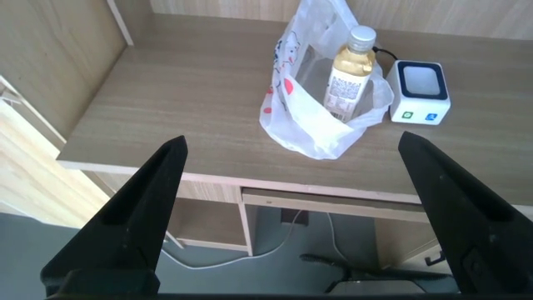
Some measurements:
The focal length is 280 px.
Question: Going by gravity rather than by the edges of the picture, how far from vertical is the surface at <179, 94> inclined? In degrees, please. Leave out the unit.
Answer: 90

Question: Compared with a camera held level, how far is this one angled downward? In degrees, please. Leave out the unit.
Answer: 56

